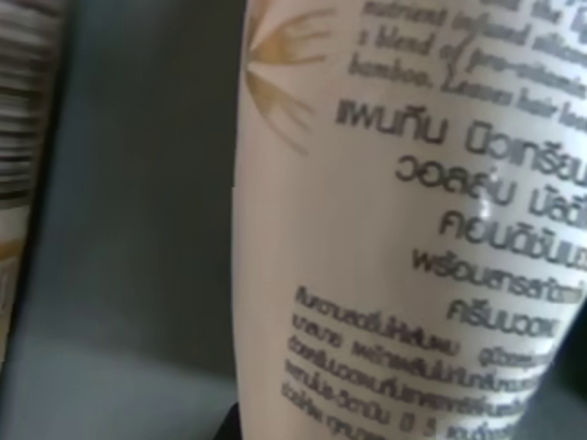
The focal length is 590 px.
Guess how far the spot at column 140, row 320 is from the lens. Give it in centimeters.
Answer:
I'd say 11.1 centimeters.
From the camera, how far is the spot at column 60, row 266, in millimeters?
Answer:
111 millimeters, roughly.
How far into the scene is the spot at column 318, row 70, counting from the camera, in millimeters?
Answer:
About 56 millimeters.
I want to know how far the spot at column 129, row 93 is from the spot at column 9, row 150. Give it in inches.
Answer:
Approximately 0.8 inches.
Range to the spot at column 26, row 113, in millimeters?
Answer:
Around 96 millimeters.
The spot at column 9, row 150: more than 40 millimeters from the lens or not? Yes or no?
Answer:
Yes.
